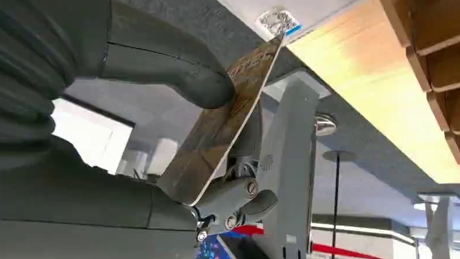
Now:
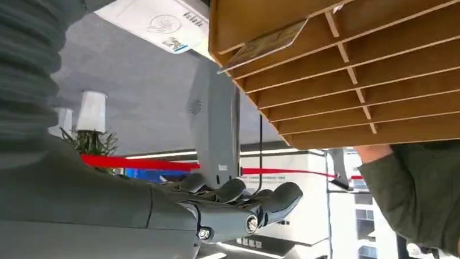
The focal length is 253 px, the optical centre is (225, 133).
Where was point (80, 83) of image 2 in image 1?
[158, 129]
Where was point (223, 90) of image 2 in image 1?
[299, 147]
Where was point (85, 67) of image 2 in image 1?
[165, 115]
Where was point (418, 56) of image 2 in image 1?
out of view
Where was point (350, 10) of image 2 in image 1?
out of view
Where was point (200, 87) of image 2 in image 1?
[273, 141]
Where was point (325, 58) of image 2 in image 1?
out of view
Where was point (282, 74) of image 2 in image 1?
out of view
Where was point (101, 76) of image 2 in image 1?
[177, 124]
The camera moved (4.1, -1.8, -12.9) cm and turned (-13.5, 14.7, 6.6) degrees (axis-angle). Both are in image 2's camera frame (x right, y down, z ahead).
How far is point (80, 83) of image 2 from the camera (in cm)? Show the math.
Match in image 1: (158, 129)
Lens distortion: small
Corrected for the turn = (158, 129) rotated by (13.5, -14.7, -6.6) degrees = (74, 77)
Disparity in x = 74 − 80 = -6 px, too small to triangulate
Estimated depth ≈ 248.5 cm
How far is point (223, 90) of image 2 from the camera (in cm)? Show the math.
Match in image 1: (299, 147)
Lens distortion: small
Corrected for the turn = (299, 147) rotated by (13.5, -14.7, -6.6) degrees = (230, 83)
Disparity in x = 230 − 223 = 7 px, too small to triangulate
Estimated depth ≈ 147.5 cm
